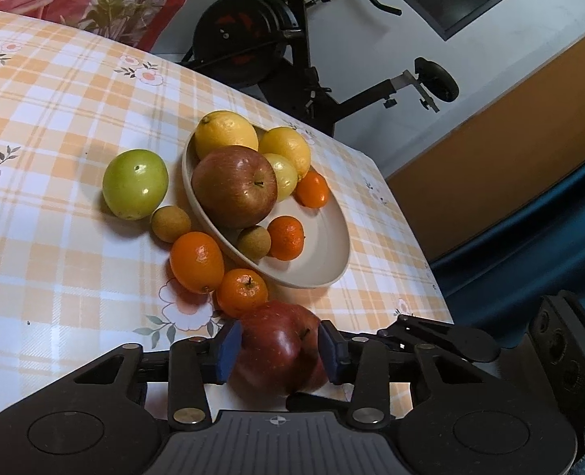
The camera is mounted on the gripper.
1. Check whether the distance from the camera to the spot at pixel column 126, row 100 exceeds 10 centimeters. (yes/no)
Yes.
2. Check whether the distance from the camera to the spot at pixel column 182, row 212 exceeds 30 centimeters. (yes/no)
No.
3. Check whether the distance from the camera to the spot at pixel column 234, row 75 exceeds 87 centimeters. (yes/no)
Yes.
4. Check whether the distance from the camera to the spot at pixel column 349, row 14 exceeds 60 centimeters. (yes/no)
Yes.
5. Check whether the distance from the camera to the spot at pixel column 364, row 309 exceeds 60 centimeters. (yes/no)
No.
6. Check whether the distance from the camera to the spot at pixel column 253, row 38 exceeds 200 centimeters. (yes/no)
No.
